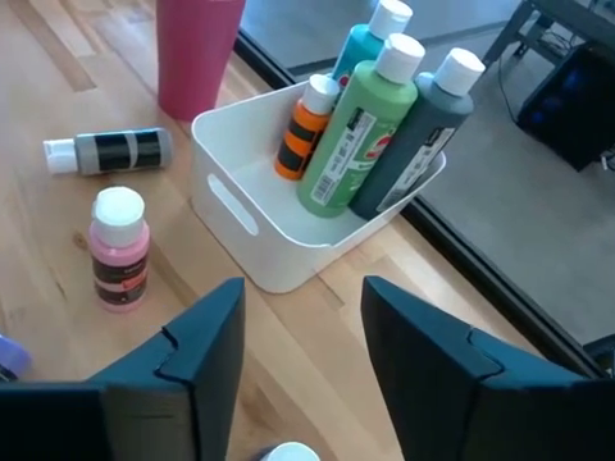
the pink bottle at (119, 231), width 3.1 centimetres
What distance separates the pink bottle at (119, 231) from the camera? 22.0 centimetres
